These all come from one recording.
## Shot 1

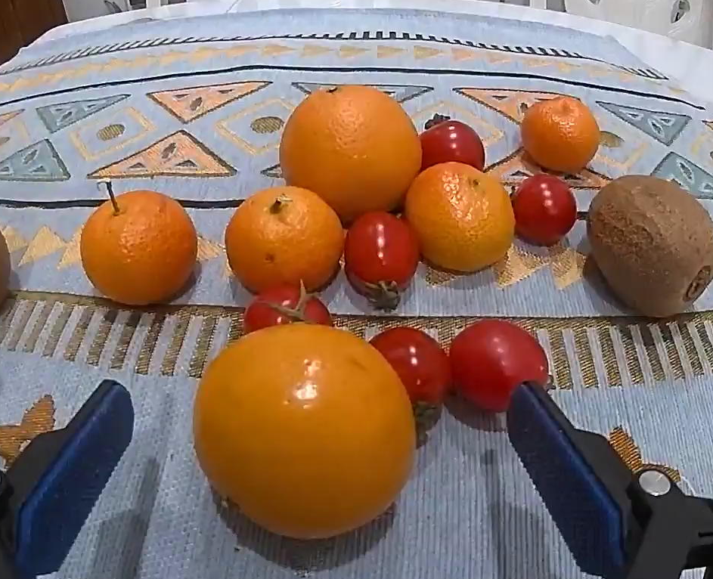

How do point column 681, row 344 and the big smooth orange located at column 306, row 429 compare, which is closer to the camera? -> big smooth orange located at column 306, row 429
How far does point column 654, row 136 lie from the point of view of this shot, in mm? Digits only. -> 250
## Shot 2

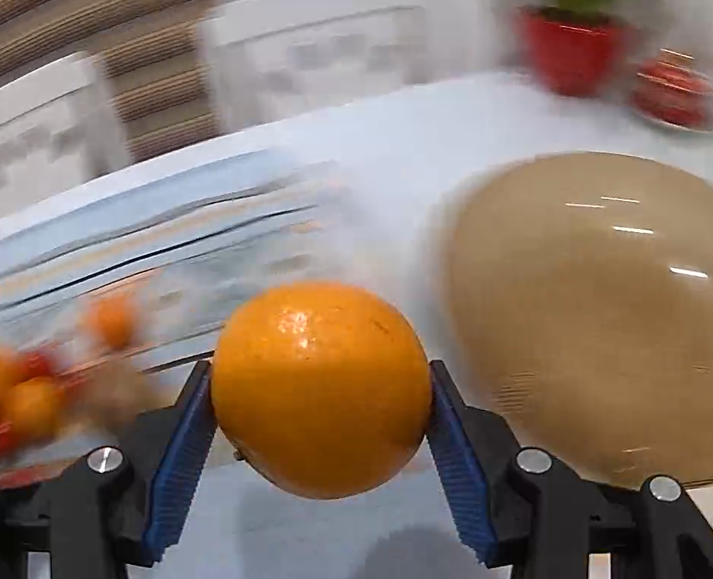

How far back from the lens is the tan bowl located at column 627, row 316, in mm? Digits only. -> 301
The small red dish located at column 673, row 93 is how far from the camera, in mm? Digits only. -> 441
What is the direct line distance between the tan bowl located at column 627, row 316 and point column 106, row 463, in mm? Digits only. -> 335
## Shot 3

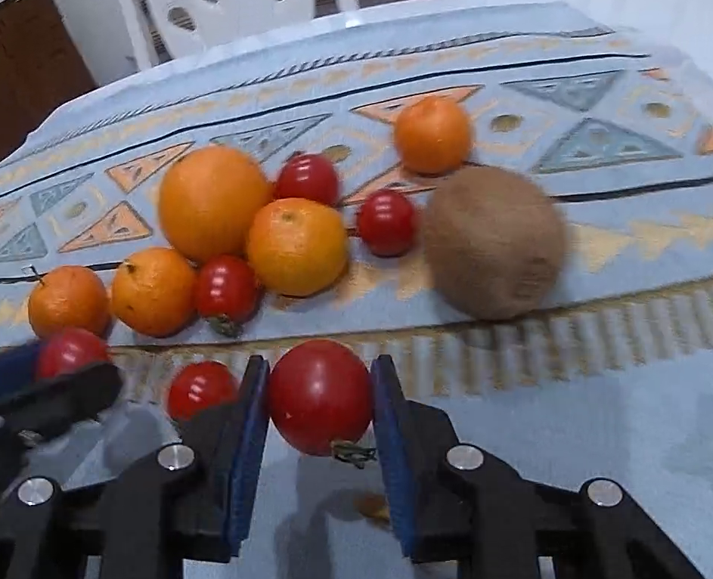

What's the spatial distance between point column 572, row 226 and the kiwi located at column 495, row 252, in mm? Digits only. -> 72
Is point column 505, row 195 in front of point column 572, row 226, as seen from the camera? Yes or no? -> Yes.
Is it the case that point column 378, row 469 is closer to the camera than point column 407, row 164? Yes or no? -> Yes.
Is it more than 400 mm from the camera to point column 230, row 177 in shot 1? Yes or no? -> No.
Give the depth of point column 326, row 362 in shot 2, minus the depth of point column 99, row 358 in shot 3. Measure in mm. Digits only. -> -47
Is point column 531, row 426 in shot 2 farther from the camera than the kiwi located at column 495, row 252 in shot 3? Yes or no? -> Yes.
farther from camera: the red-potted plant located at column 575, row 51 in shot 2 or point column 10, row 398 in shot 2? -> red-potted plant located at column 575, row 51 in shot 2
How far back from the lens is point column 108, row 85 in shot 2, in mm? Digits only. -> 1540
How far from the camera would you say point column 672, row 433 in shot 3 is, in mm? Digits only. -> 126
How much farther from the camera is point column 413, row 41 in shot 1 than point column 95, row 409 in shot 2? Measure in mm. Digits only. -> 75
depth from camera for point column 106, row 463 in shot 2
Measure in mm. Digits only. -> 70
